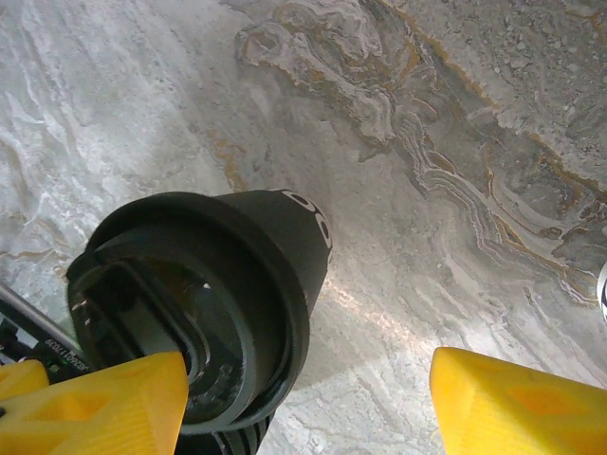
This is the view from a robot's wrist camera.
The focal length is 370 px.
Operator: which one is more distant point (x=164, y=21) or point (x=527, y=183)
Robot: point (x=164, y=21)
Operator: which one is more distant point (x=380, y=403) or point (x=266, y=295)
Robot: point (x=380, y=403)
Operator: which one is more distant point (x=25, y=241) or point (x=41, y=46)
Robot: point (x=25, y=241)
Operator: Could you tell me how far apart point (x=527, y=183) and point (x=25, y=241) really are?
Robot: roughly 36.3 centimetres
